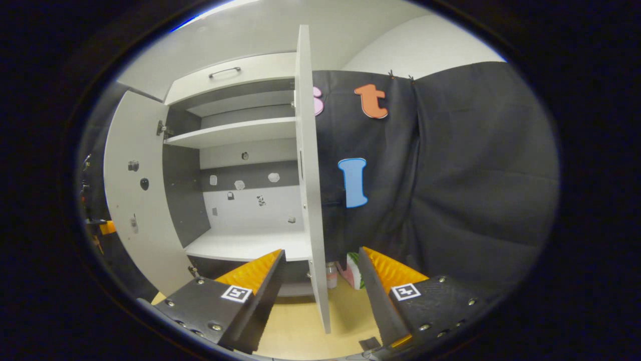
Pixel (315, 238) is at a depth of 172 mm.
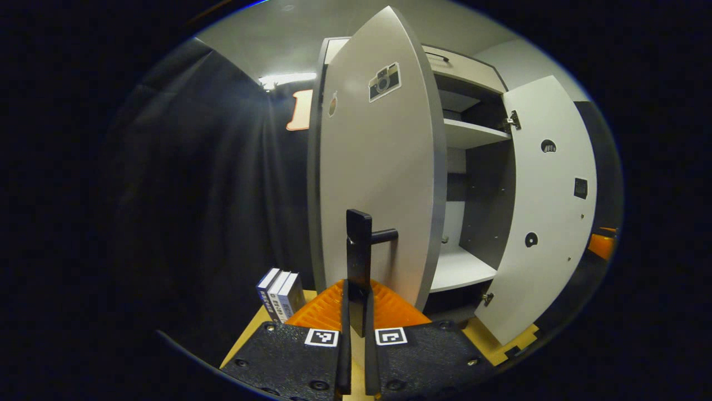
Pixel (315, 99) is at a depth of 175 mm.
